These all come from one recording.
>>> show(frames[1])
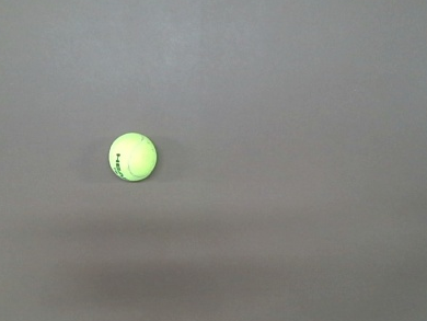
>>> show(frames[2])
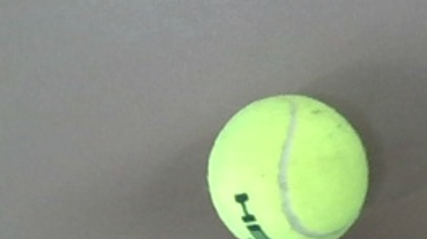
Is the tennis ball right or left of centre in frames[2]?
Right
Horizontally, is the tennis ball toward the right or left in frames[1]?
Left
